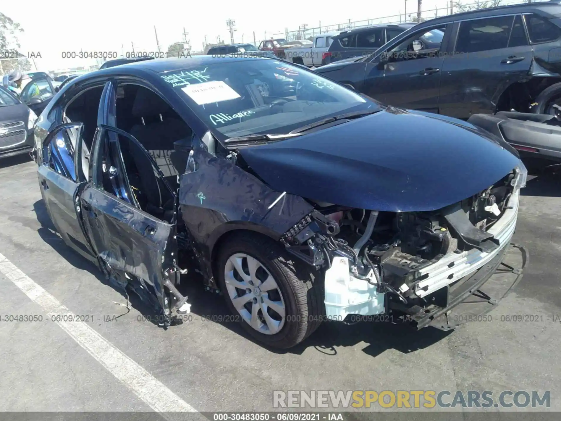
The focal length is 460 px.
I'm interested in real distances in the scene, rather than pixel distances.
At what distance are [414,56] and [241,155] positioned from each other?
514 centimetres

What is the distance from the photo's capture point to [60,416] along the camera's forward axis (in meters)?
2.65

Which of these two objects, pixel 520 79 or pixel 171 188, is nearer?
pixel 171 188

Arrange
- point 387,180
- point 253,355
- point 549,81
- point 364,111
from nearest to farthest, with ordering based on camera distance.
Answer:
point 387,180, point 253,355, point 364,111, point 549,81

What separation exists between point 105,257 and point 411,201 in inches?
98.0

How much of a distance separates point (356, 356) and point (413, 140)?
4.68ft

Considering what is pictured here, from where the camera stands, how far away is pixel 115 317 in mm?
3609

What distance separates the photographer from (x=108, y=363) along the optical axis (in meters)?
3.06

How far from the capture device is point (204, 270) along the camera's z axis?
10.4 ft

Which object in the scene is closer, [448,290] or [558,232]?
[448,290]

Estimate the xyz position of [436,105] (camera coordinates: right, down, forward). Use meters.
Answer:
(2.29, -1.54, 6.74)

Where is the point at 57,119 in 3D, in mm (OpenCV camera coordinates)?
(-2207, -900, 4545)

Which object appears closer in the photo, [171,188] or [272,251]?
[272,251]

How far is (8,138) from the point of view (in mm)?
9122

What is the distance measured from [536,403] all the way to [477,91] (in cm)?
488

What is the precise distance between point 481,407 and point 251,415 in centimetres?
124

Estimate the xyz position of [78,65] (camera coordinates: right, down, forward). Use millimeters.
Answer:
(-20651, -14785, 46891)

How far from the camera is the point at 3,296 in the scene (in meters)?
4.07

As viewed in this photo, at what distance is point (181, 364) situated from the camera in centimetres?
298

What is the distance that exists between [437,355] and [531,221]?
2409 millimetres

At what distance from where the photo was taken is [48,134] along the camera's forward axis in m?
4.35

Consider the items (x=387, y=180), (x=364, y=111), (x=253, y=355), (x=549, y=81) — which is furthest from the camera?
(x=549, y=81)

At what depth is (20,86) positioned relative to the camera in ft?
40.1
